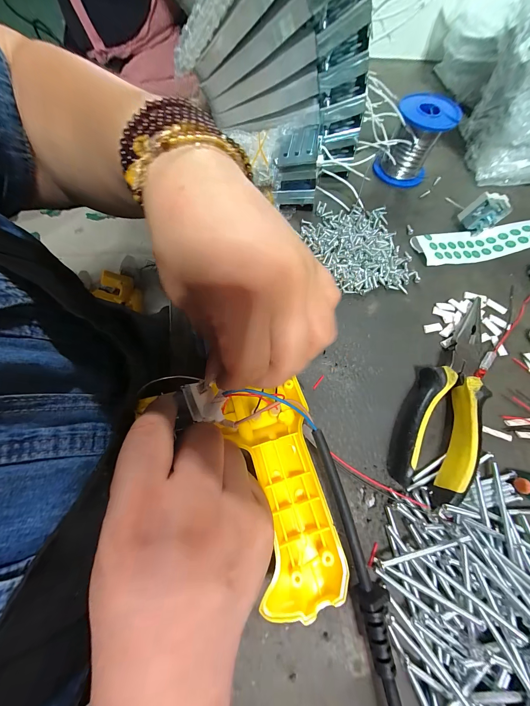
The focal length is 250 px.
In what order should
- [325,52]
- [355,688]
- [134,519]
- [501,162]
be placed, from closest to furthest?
[134,519], [355,688], [325,52], [501,162]

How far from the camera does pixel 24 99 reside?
0.169 meters

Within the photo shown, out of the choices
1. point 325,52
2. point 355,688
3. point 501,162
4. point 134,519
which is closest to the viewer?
point 134,519

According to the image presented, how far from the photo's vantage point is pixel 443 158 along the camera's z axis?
0.333 meters

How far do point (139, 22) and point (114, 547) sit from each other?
3.111 feet

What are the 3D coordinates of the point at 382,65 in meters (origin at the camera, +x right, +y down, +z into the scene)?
(0.206, -0.504, 0.432)

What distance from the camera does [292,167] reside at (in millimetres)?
234

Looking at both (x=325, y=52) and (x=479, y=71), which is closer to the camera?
(x=325, y=52)

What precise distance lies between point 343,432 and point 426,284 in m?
0.179

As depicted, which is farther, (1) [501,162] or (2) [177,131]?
(1) [501,162]

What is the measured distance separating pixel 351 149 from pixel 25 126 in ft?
0.972

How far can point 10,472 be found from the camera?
4.48 inches

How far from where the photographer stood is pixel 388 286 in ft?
0.825

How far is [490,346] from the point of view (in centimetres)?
23.2

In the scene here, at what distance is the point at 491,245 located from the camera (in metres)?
0.280

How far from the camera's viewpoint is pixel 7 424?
0.124 metres

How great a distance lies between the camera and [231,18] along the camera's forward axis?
202mm

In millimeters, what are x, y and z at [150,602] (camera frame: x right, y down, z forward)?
(-41, 90, 89)

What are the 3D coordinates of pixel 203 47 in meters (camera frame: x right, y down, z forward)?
(-0.055, -0.271, 0.220)

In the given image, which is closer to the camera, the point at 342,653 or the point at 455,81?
the point at 342,653

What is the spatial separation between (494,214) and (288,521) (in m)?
0.360

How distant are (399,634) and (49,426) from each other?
24.0 cm

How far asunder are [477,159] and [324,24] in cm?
26.0
